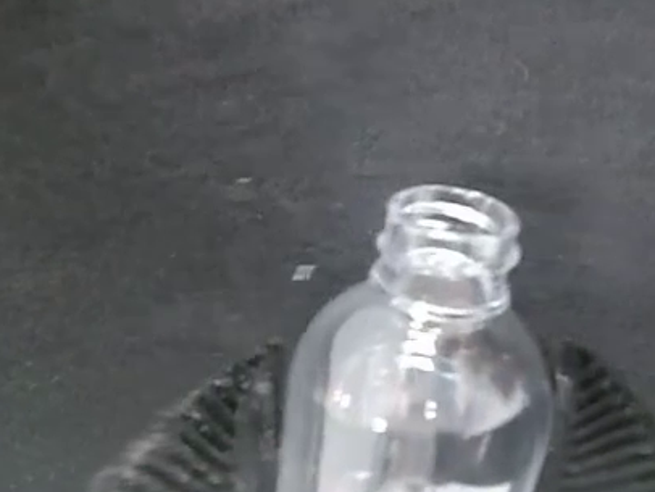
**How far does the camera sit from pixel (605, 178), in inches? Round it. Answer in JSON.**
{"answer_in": 5}

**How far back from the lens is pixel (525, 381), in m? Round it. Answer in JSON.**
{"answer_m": 0.11}

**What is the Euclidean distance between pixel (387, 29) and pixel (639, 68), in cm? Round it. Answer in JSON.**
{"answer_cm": 4}

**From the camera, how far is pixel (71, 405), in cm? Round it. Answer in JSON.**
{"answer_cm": 15}

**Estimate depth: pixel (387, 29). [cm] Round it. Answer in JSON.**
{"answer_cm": 11}

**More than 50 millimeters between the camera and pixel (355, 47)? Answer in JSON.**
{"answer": true}

